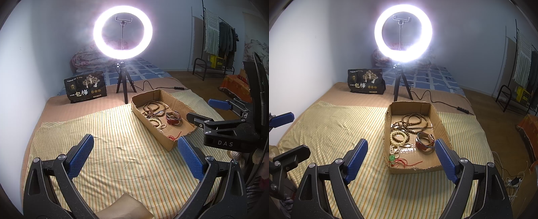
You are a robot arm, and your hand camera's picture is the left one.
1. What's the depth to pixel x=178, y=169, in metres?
0.242 metres
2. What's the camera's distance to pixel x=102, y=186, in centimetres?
20.9 centimetres
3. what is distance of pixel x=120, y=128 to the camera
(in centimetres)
38.5 centimetres
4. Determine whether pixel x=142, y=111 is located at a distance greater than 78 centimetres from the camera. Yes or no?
no
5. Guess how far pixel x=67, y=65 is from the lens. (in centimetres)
92.8 centimetres
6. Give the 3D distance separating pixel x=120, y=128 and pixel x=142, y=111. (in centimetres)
12.0 centimetres
